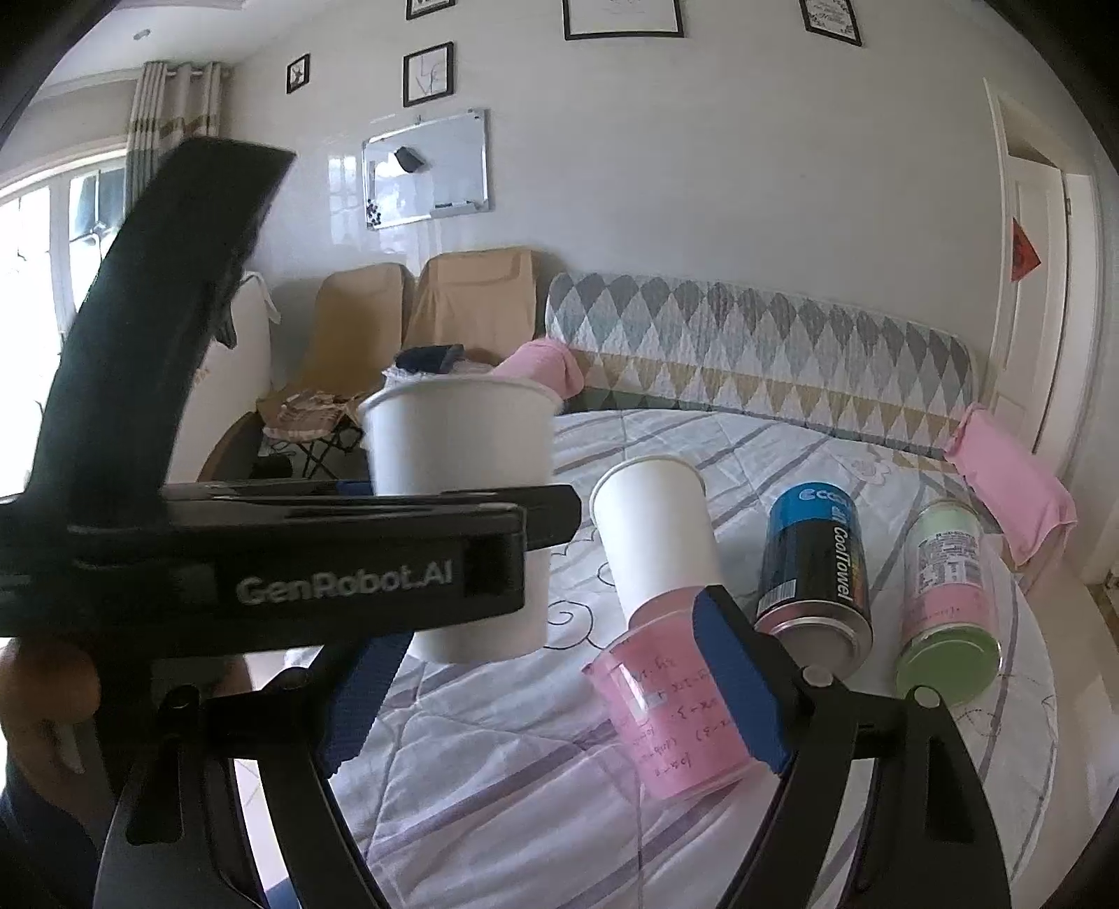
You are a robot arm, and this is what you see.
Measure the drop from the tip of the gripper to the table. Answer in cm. 8.6 cm
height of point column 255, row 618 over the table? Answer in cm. 14.5 cm
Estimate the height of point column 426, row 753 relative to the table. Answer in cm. 0.0 cm
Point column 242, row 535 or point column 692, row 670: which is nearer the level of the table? point column 692, row 670
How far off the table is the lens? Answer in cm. 18.5 cm
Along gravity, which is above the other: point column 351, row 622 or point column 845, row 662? point column 351, row 622
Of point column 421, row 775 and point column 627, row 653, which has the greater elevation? point column 627, row 653
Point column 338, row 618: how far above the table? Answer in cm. 13.9 cm
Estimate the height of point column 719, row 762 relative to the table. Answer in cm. 4.1 cm
